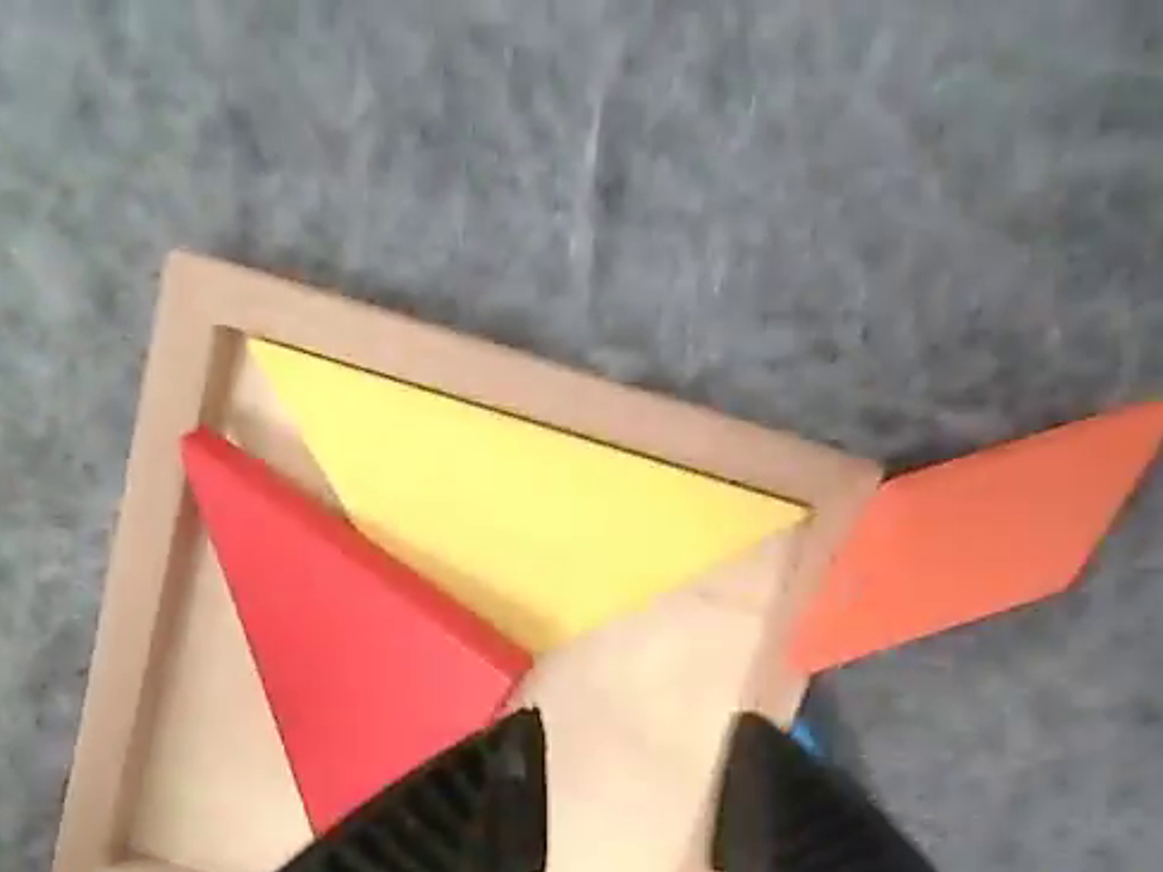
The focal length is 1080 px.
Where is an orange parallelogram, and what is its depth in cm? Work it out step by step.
Pixel: (980, 538)
Endpoints: (960, 459), (1009, 606)
Apparent span = sqrt((1009 - 960)^2 + (606 - 459)^2) = 155 px
Physical span: about 2.5 cm
Depth = focal length * physical span / apparent span = 1080 * 2.5 / 155 = 17.4 cm
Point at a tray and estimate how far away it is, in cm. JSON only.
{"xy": [127, 648], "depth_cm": 19.6}
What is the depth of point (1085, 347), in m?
0.176
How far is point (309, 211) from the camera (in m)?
0.180
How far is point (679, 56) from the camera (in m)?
0.171
